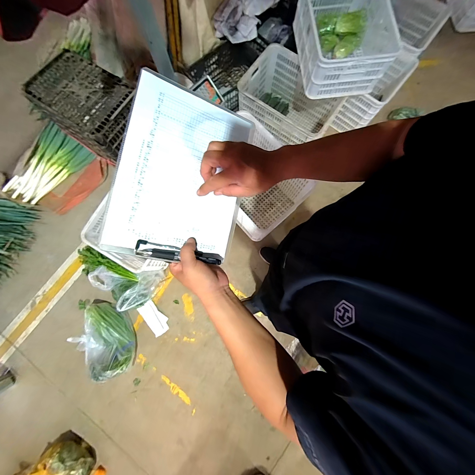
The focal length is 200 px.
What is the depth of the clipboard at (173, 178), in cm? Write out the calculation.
Edges: (174, 81), (133, 255)
Real size ≈ 32.4 cm
Size in pixels = √((174 - 133)² + (255 - 81)²) = 179 px
Distance from the camera = focal length × real size / size in pixels = 200 × 32.4 / 179 = 36.2 cm
